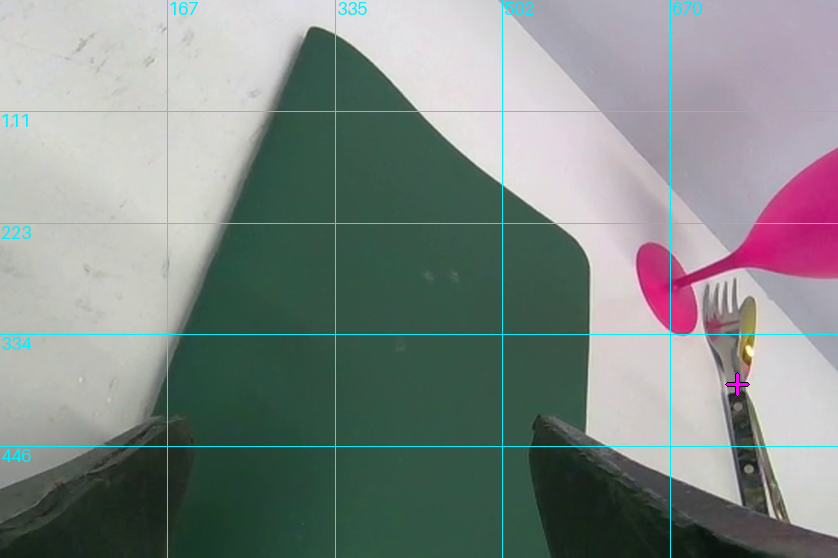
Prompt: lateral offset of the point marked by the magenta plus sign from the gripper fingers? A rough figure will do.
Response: 284 millimeters right

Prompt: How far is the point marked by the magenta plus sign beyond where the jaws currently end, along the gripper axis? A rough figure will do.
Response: Approximately 190 millimeters

